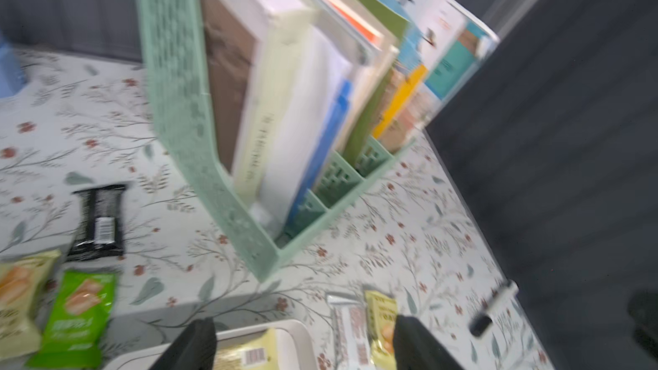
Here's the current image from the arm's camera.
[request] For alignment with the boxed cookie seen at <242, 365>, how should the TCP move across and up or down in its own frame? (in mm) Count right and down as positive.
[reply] -57, 199
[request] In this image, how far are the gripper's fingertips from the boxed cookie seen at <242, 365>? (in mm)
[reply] 233
